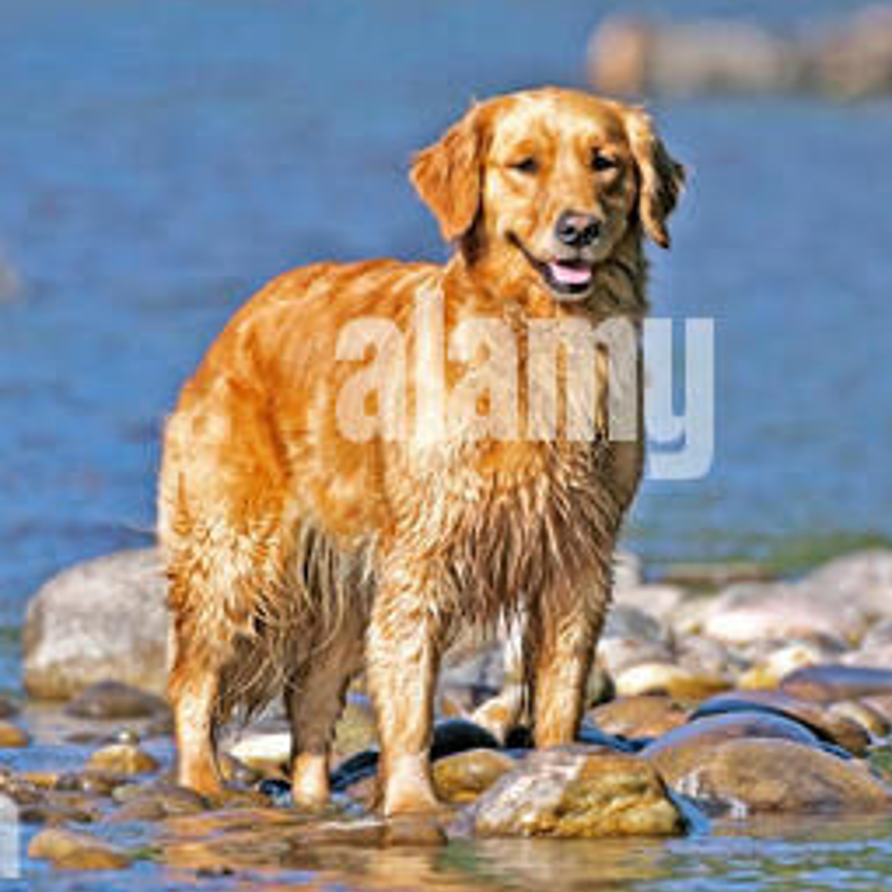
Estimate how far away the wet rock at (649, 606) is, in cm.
1259.4
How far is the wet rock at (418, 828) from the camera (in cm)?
890.6
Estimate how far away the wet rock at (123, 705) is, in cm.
1116.4
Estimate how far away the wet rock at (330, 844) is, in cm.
893.0
